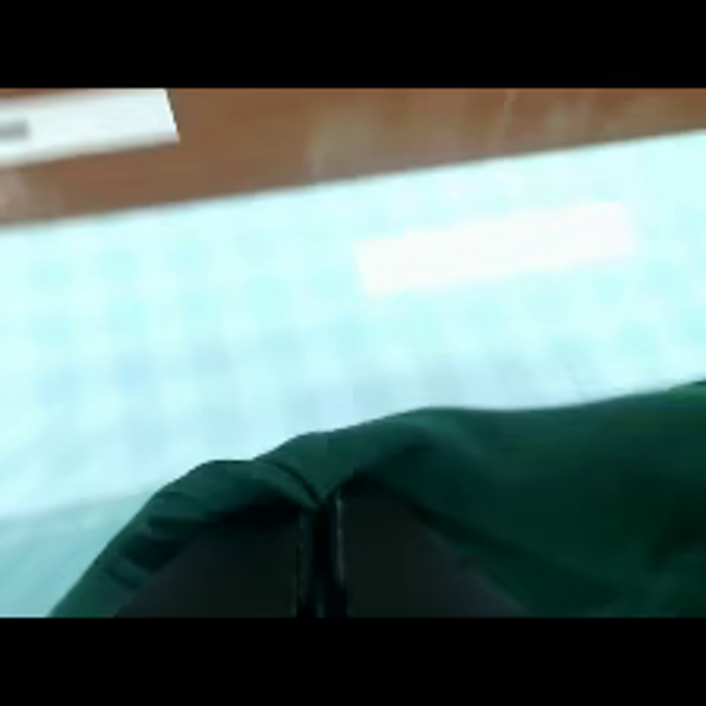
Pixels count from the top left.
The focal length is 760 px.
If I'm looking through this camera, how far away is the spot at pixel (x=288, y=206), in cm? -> 91.8 centimetres.
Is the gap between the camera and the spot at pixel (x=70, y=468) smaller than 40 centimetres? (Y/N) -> N.
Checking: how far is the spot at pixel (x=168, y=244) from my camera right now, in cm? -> 87.4 centimetres.
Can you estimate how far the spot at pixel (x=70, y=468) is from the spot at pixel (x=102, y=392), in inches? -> 3.3 inches.
